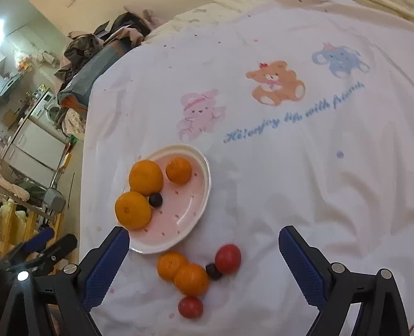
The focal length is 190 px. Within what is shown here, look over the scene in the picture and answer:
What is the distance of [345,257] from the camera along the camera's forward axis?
0.153m

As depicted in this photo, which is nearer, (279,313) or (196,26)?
(279,313)

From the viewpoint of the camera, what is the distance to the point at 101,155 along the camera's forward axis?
42.8 centimetres

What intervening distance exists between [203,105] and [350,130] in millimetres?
287

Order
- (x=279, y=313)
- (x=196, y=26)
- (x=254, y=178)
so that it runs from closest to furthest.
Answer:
(x=279, y=313) < (x=254, y=178) < (x=196, y=26)

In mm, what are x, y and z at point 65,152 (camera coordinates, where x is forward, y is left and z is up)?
(2129, 1916, 233)

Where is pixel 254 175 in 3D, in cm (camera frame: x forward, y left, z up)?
(26.3, -6.5, -1.0)

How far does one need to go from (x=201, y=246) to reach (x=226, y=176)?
10.8cm

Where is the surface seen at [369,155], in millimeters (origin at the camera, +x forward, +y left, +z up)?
(183, -208, 18)

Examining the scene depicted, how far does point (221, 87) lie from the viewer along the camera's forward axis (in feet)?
1.303

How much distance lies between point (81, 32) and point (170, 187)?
3.724 feet

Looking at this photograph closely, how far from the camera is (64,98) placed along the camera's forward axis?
453 millimetres

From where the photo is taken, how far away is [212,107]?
1.240 ft

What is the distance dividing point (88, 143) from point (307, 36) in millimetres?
658

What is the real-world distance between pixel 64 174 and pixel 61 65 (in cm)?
155.3

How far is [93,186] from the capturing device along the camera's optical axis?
1.233ft

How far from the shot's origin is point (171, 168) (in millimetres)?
308

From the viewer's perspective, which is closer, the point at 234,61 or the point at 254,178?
the point at 254,178

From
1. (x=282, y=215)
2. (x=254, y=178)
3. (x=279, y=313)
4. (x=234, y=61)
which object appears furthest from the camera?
(x=234, y=61)

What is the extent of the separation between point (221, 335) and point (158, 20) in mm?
1570

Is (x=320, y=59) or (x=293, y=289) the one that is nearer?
(x=293, y=289)

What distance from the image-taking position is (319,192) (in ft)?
0.678

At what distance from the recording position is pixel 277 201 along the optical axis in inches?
9.03
